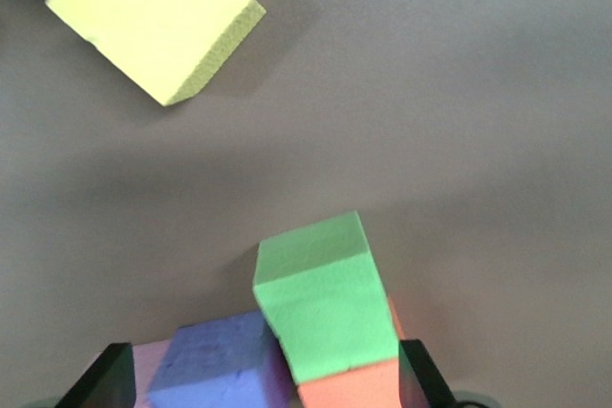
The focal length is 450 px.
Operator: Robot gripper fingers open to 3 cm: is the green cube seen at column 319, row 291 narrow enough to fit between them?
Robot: Nope.
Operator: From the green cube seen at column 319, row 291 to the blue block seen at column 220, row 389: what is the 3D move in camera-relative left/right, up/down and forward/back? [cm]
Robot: left by 5.0; down by 5.6; forward by 1.9
